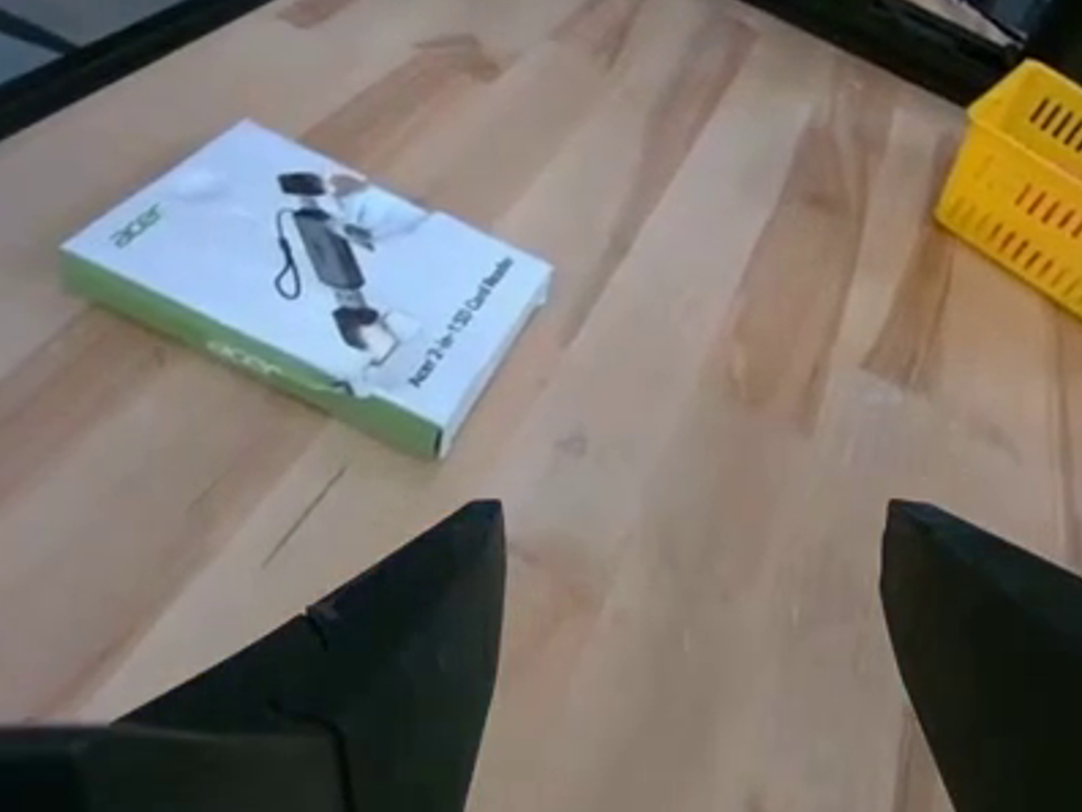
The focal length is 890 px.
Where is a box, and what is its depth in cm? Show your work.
Position in the image: (271, 260)
Edges: (137, 193), (496, 366)
Span in the image = sqrt((496 - 137)^2 + (366 - 193)^2) = 399 px
Real span: about 11.4 cm
Distance = focal length * real span / span in the image = 890 * 11.4 / 399 = 25.4 cm
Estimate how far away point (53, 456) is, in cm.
21.1
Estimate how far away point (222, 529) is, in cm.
21.2
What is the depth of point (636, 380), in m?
0.29
